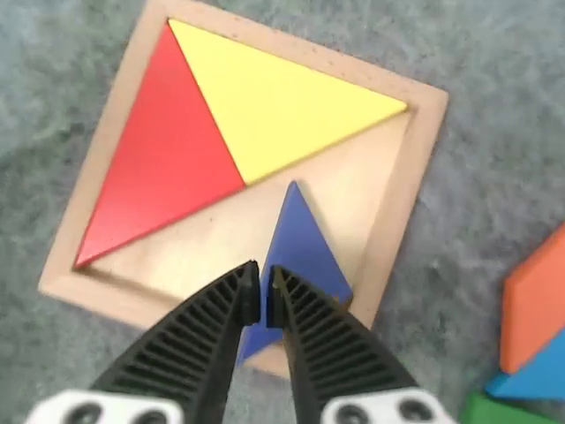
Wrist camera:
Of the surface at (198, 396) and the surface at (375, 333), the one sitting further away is the surface at (375, 333).
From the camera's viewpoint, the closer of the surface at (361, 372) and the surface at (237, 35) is the surface at (361, 372).
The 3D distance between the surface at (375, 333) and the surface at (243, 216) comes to 70 millimetres.
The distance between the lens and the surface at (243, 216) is 156 millimetres.
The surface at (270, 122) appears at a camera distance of 150 millimetres.
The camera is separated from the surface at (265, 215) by 156 millimetres.
